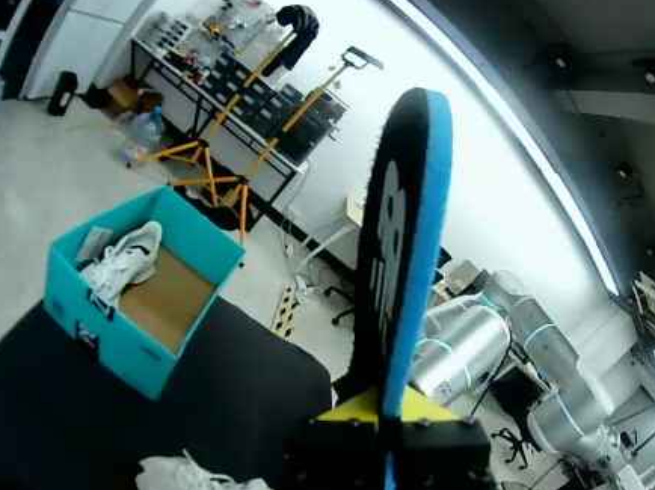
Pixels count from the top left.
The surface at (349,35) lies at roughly 9.1ft from the camera.
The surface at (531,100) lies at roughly 8.6ft from the camera.
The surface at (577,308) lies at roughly 12.5ft from the camera.
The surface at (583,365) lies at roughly 1.5ft from the camera.
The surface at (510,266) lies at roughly 11.9ft from the camera.
